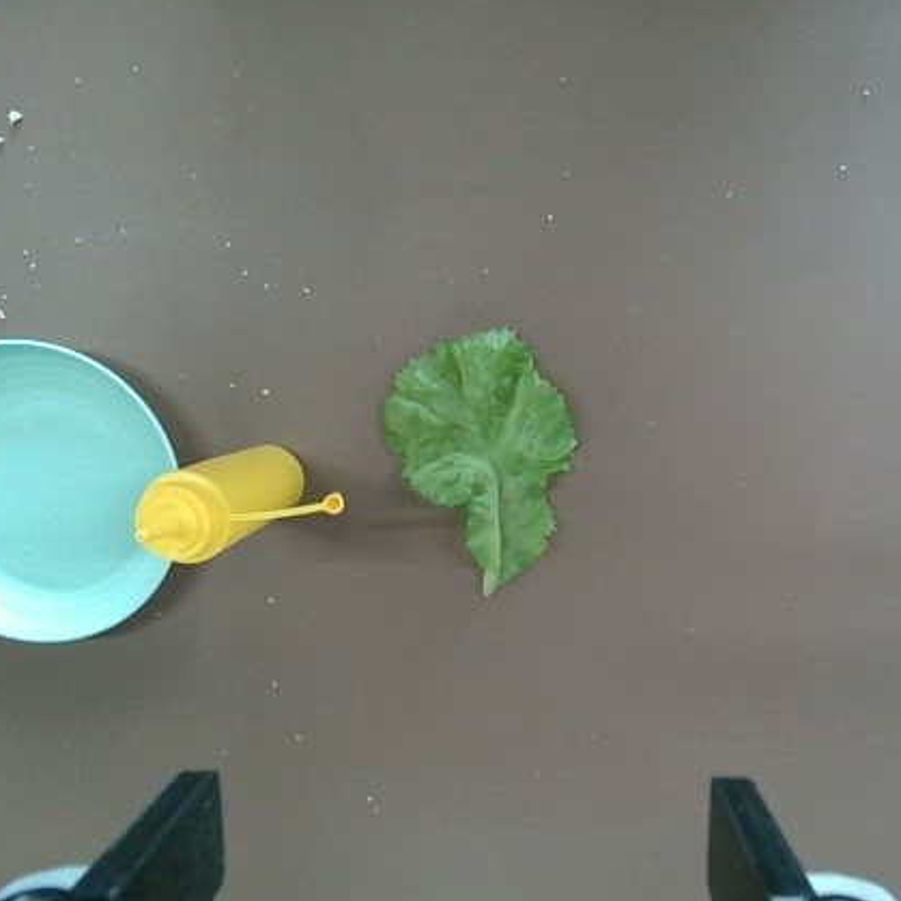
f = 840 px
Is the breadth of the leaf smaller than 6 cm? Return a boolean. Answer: False
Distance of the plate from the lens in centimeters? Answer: 55.0
